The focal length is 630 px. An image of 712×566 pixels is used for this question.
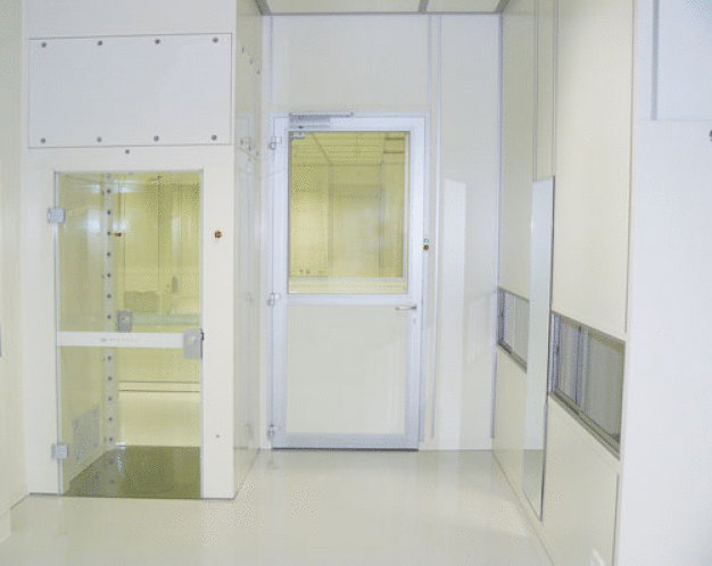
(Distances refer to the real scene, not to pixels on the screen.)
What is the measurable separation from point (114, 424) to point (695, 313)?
11.9ft

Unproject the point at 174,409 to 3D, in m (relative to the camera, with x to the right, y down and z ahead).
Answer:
(-1.18, 0.83, 4.14)

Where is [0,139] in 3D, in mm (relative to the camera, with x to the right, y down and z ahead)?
(-1963, -795, 3498)

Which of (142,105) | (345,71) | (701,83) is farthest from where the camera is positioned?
(345,71)

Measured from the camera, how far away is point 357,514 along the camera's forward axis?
11.8 ft

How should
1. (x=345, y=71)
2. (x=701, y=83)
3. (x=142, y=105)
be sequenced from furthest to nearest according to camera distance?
1. (x=345, y=71)
2. (x=142, y=105)
3. (x=701, y=83)

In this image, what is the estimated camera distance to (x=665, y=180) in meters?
2.07

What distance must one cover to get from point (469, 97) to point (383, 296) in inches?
61.4

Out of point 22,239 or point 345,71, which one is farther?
point 345,71

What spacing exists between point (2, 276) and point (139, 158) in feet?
3.28

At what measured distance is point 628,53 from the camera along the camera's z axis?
2152 millimetres

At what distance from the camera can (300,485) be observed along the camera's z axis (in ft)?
13.1

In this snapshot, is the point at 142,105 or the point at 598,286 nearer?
the point at 598,286

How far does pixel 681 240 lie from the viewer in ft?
6.79

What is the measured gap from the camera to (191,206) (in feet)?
12.5

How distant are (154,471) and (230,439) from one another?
0.73m

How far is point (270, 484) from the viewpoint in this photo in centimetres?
400

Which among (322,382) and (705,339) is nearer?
(705,339)

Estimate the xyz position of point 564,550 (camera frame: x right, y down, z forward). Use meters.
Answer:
(0.92, 1.19, 2.80)

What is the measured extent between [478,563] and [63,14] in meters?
3.74

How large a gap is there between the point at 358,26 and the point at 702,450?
360cm

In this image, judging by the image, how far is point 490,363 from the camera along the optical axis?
462 centimetres

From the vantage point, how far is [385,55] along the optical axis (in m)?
4.54
